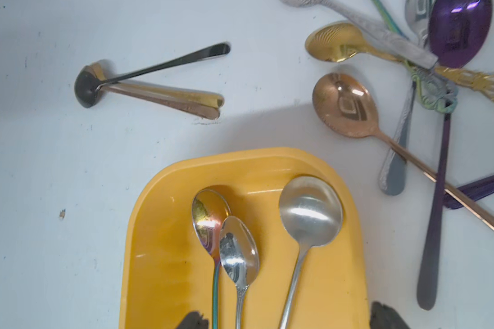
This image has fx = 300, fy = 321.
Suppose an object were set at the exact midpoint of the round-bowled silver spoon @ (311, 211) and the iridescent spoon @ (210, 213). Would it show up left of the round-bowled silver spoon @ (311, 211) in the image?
Yes
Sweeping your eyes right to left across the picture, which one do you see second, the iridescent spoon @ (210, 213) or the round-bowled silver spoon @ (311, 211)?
The iridescent spoon
